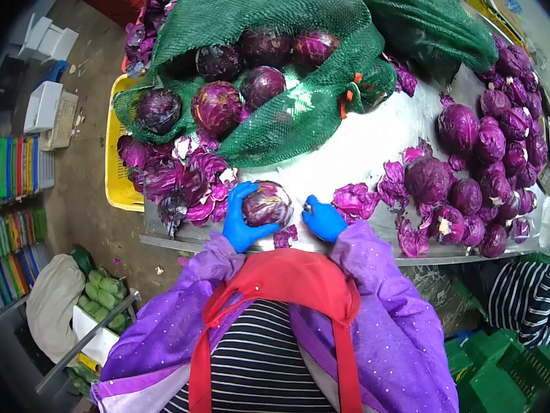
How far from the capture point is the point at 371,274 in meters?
0.327

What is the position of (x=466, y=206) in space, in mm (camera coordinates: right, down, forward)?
(492, -3, 378)

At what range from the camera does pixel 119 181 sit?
78.1 centimetres

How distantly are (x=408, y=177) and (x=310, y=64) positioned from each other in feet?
1.102

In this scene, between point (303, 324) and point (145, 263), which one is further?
point (145, 263)

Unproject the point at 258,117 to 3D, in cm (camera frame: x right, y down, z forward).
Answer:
(-3.2, -16.7, 37.2)

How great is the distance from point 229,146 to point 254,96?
114 mm

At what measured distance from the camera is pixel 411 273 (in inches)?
48.17

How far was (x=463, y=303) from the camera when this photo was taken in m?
1.239

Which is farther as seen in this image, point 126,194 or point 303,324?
point 126,194

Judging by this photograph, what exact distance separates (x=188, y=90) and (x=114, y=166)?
0.584m

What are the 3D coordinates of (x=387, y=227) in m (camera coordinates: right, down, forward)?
(0.283, 0.053, 0.481)

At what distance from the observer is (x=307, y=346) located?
17.1cm

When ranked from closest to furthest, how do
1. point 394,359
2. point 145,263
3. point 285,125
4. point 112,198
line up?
point 394,359 → point 285,125 → point 112,198 → point 145,263

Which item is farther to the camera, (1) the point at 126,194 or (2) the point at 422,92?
(1) the point at 126,194

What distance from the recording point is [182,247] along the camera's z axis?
0.490m

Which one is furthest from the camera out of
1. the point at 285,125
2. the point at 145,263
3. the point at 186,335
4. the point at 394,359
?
the point at 145,263

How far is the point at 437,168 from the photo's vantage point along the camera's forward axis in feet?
1.159

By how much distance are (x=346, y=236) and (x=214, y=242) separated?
9.40 inches

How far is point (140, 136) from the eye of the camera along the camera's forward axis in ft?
1.285

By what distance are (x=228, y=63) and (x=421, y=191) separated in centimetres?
51.0

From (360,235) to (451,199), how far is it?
335mm

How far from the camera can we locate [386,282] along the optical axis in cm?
31.1
